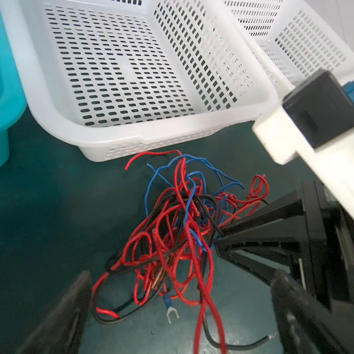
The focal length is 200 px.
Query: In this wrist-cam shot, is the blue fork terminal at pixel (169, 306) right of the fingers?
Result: no
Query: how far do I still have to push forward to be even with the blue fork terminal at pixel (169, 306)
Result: Roughly 0.061 m.
